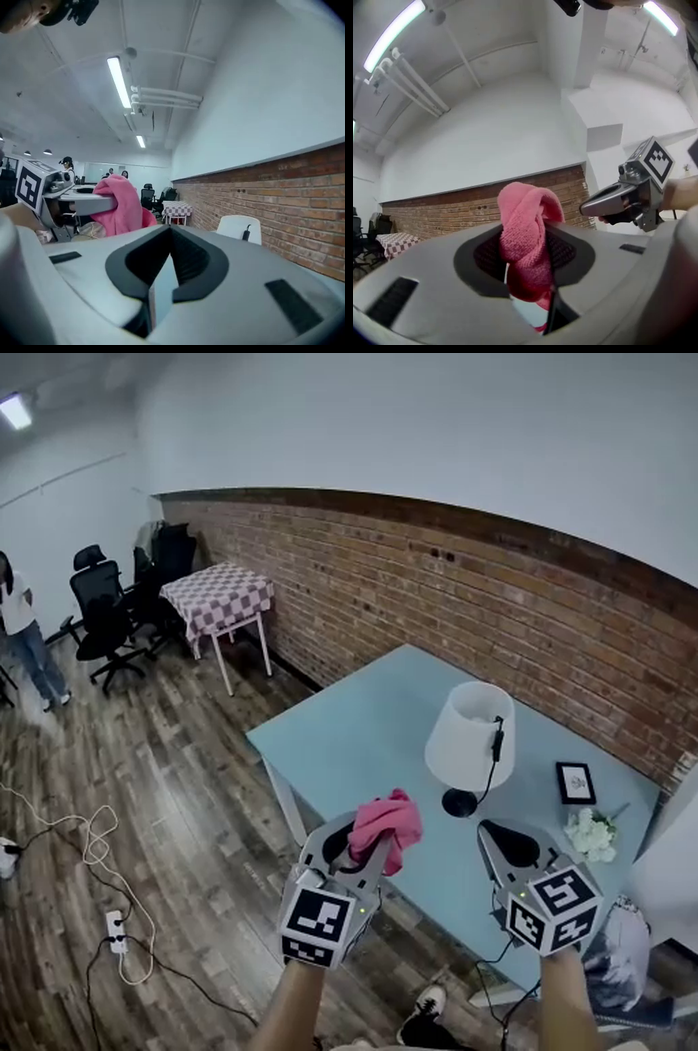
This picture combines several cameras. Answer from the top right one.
* **distance camera to the spot at pixel (559, 165):** 0.874 m
* **range to the spot at pixel (514, 87):** 1.158 m
* **sensor-to-spot at pixel (423, 154) distance:** 1.119 m
* **depth to the spot at pixel (436, 193):** 0.972 m
* **lens-to-spot at pixel (482, 89) distance:** 1.247 m
